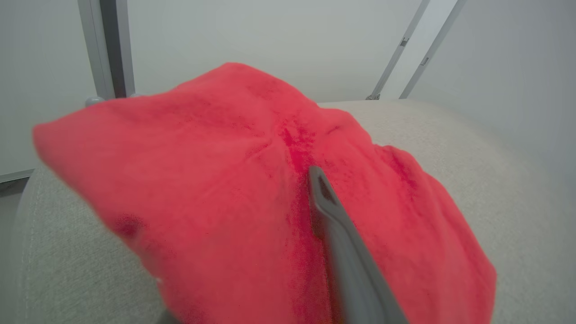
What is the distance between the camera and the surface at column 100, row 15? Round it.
Estimated at 36 cm.
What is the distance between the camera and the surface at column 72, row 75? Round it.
Estimated at 39 cm.
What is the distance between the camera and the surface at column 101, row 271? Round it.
Estimated at 15 cm.
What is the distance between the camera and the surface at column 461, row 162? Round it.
Estimated at 36 cm.
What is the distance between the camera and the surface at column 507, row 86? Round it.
Estimated at 71 cm.
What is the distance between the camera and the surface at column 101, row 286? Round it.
Estimated at 14 cm.
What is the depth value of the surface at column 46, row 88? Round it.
The camera is 37 cm from the surface at column 46, row 88.
